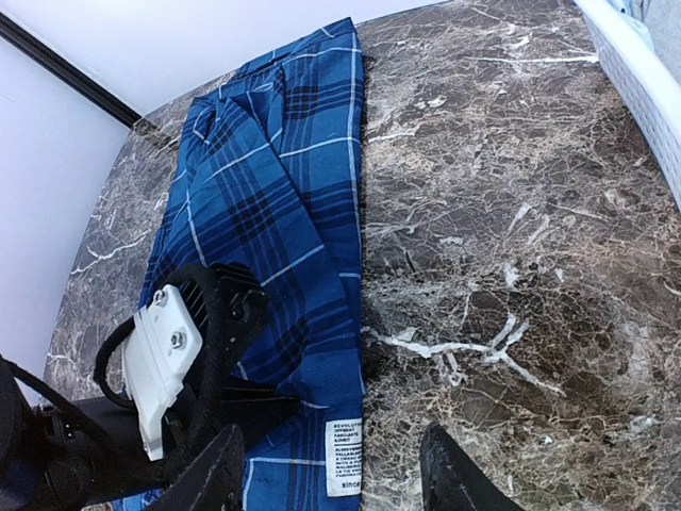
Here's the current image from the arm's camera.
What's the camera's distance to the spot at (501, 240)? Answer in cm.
21.5 cm
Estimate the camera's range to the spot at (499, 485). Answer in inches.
6.3 in
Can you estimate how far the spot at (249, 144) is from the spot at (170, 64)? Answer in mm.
395 mm
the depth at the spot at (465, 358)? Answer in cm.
20.0 cm
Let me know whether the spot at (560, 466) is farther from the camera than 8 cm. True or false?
true
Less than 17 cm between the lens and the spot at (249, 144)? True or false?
false
